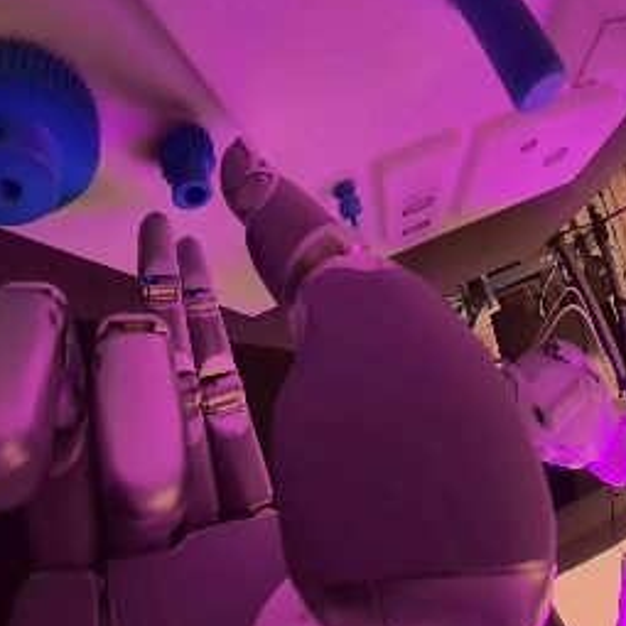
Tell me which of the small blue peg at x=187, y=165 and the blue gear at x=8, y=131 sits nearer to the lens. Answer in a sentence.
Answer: Of the small blue peg at x=187, y=165 and the blue gear at x=8, y=131, the camera is closer to the blue gear.
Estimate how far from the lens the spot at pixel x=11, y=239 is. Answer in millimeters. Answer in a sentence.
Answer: From where the picture was taken, the spot at pixel x=11, y=239 is about 123 millimeters away.
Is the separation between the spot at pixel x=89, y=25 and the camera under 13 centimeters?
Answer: Yes.
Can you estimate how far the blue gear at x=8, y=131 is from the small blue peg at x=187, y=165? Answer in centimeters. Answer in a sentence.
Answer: The actual distance between the small blue peg at x=187, y=165 and the blue gear at x=8, y=131 is close to 6.1 centimeters.
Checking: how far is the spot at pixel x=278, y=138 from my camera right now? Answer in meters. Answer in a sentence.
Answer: The z-distance from the camera to the spot at pixel x=278, y=138 is 0.138 meters.
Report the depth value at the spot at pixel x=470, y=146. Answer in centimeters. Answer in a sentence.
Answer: The camera is separated from the spot at pixel x=470, y=146 by 19.1 centimeters.
